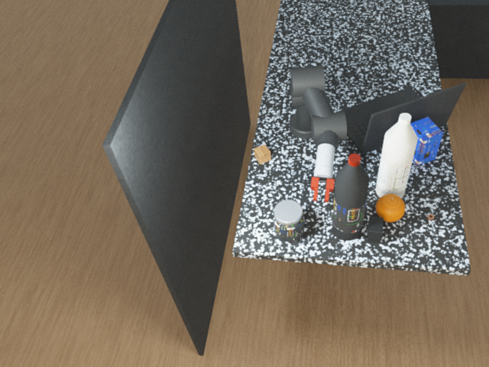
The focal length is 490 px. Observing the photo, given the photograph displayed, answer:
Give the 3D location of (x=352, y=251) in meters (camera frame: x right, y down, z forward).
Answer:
(0.312, 0.197, 1.400)

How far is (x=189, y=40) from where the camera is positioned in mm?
1704

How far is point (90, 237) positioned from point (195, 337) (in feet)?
3.143

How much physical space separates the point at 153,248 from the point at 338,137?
0.660m

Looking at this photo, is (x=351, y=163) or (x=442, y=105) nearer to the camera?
(x=351, y=163)

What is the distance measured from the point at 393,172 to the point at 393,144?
10.6 centimetres

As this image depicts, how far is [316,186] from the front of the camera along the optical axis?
142.8 cm

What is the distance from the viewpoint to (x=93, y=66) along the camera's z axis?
3.641m

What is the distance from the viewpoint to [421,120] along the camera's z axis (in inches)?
60.59

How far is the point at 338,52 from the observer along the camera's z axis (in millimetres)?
2009

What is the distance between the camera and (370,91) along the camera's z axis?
1.835 metres

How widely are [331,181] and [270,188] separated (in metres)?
0.229

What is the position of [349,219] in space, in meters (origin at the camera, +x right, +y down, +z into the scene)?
(0.290, 0.098, 1.342)

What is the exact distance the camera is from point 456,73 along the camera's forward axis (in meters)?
3.127

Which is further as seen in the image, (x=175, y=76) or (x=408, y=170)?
(x=175, y=76)

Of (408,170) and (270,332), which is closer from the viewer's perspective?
(408,170)

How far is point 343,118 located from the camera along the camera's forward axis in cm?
148.0
